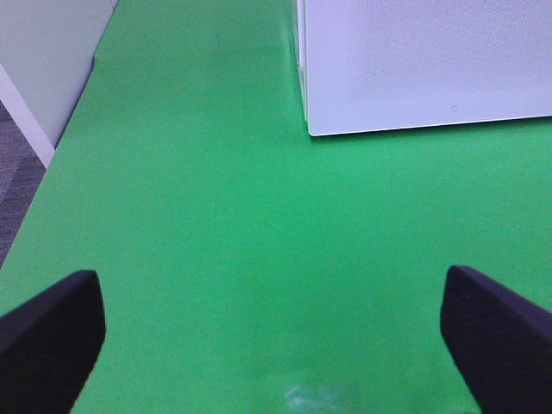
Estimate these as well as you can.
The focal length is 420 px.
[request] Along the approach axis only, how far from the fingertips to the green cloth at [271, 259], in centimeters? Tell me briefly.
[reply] 28.5 cm in the pointing direction.
